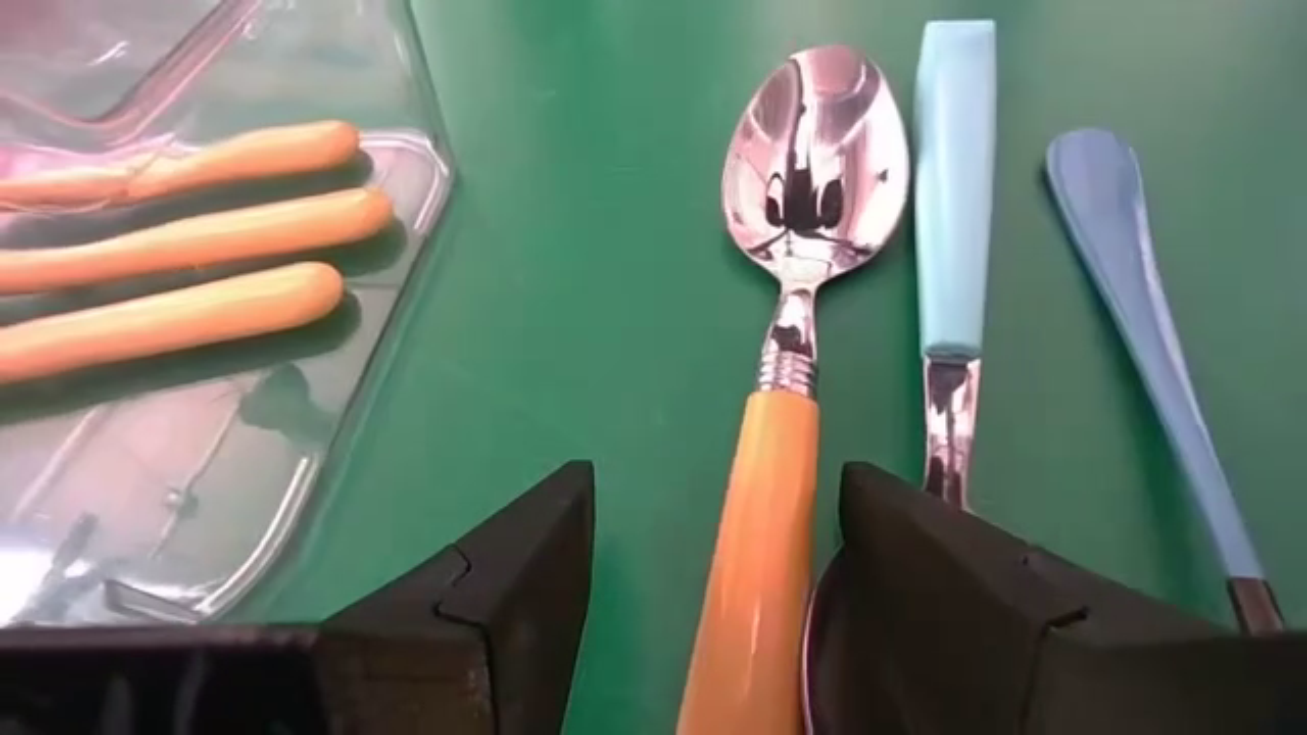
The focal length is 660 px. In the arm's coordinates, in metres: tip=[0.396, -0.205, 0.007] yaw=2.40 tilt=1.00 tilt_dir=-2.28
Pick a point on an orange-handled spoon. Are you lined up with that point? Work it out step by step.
Orange-handled spoon: pixel (787, 368)
Going straight down, the gripper lands at: (720, 489)
Offset right in the picture ≈ 0.013 m
Offset up in the picture ≈ 0.023 m
Picture right, in the arm's axes = (cos(yaw), sin(yaw)) = (cos(2.40), sin(2.40)) = (-0.737, 0.675)
Picture up, in the arm's axes = (-sin(yaw), cos(yaw)) = (-0.675, -0.737)
Move = offset right × picture right + offset up × picture up = 0.013 × (-0.737, 0.675) + 0.023 × (-0.675, -0.737) = (-0.025, -0.008) m
Goal = tip + move = (0.396, -0.205) + (-0.025, -0.008) = (0.371, -0.213) m
Length of the move = √((-0.025)² + (-0.008)²) = 0.026 m
Lined up (within 0.02 m)? 0.026 ≥ 0.02, so no
